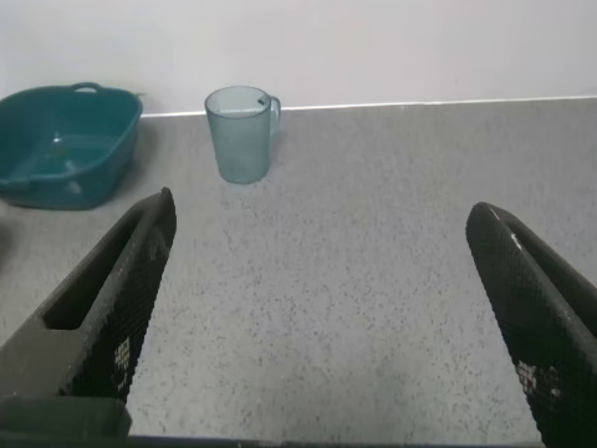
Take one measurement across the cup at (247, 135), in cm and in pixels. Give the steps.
True span ≈ 13.0 cm
Edges: (238, 86), (257, 181)
Span in the image = sqrt((257 - 238)^2 + (181 - 86)^2) = 97 px
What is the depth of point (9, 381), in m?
0.066
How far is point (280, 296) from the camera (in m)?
0.431
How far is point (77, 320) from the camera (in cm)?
8.3
